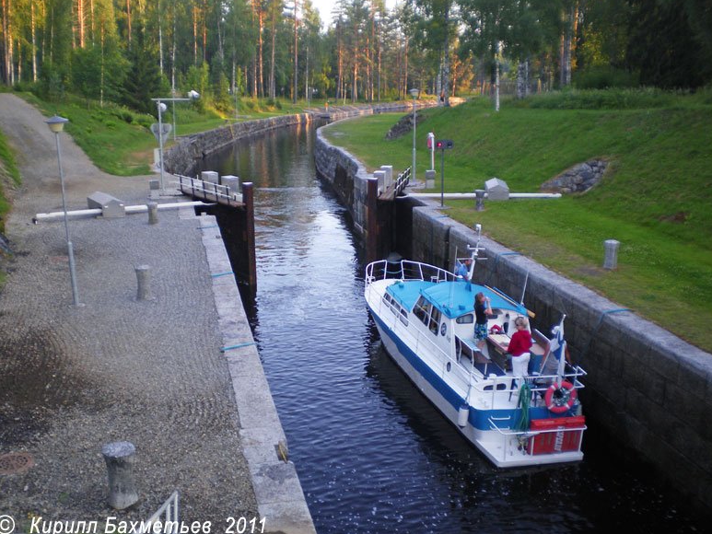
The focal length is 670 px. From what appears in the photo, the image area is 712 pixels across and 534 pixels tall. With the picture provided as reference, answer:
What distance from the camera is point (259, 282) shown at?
24602 mm

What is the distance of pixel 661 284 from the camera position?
620 inches

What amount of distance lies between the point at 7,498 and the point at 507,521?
26.1 ft

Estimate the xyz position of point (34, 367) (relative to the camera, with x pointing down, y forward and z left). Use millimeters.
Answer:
(1941, 12764, 6185)

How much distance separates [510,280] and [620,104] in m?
19.8

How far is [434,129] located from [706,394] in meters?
41.1

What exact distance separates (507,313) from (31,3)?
197 ft

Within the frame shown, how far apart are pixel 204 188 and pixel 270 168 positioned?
2542 centimetres

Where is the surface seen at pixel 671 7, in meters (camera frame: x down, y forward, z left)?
(-12.58, 32.39, -15.28)

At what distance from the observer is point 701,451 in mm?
11267

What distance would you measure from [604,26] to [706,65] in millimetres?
17096

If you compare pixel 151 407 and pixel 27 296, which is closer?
pixel 151 407

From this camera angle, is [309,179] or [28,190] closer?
[28,190]

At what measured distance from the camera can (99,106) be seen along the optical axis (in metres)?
55.5

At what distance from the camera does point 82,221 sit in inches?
983

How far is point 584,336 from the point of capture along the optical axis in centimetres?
1466

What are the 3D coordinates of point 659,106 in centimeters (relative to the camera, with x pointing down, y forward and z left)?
(-755, 3137, -1424)

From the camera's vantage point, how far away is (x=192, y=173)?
50527 millimetres

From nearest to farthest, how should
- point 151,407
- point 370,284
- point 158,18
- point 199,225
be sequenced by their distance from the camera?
point 151,407 < point 370,284 < point 199,225 < point 158,18

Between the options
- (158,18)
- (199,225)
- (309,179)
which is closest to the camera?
(199,225)

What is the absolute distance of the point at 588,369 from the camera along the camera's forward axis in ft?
47.7

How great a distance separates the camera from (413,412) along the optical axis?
15.7 meters

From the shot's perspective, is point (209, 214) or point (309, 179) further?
point (309, 179)
